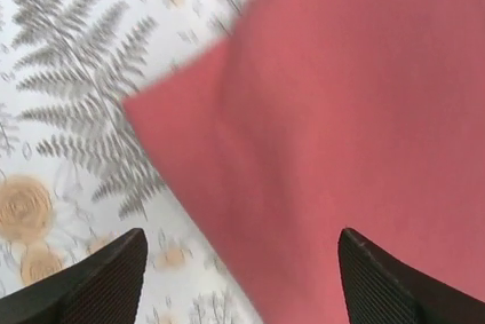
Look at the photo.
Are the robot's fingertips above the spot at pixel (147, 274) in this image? yes
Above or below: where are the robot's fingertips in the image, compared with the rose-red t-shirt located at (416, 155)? below
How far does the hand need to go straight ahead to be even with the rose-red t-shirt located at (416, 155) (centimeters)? ~8.7cm
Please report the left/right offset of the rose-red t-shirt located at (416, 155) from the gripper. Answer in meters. 0.094m right
